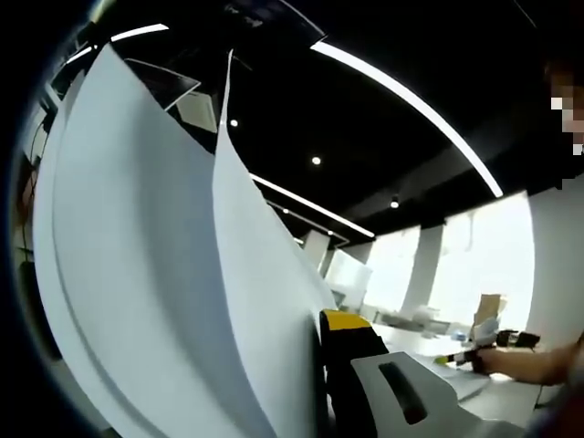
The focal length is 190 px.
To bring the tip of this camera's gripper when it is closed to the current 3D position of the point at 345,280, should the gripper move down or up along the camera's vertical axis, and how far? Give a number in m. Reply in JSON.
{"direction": "down", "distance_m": 0.692}

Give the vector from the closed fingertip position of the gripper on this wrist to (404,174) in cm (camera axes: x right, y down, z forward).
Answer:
(145.6, -73.0, 250.7)

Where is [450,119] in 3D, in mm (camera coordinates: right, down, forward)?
(1559, -1108, 1485)

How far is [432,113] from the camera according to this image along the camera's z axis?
4.278 ft

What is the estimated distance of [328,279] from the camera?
202.0 centimetres

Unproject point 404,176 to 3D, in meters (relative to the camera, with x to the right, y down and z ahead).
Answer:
(1.465, -0.657, 2.656)

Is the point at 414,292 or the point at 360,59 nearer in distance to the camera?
the point at 360,59

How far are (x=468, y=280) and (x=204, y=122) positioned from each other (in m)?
4.819

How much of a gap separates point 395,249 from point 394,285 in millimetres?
872

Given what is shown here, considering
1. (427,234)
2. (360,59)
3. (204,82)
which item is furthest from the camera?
(427,234)

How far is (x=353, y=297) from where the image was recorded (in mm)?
2356

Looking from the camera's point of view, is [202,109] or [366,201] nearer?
[202,109]

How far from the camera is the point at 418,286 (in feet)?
9.155

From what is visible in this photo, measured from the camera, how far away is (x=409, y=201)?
313.6cm

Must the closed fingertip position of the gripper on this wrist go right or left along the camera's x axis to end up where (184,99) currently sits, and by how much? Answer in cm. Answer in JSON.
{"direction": "left", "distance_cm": 200.9}

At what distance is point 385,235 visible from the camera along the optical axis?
14.866ft

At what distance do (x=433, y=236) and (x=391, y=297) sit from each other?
56.06 inches

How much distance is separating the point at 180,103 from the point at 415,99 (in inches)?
133.58

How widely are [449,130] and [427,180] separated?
1243 mm

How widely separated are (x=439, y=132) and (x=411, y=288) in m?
2.568

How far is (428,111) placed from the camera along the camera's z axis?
4.316 feet

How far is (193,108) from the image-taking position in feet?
7.653

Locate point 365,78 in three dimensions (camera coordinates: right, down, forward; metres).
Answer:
(0.599, -1.501, 1.595)

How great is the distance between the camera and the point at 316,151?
9.897 feet

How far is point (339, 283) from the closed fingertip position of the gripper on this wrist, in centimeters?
218.3

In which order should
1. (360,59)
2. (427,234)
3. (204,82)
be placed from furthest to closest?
(427,234) → (204,82) → (360,59)

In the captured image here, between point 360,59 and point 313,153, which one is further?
point 313,153
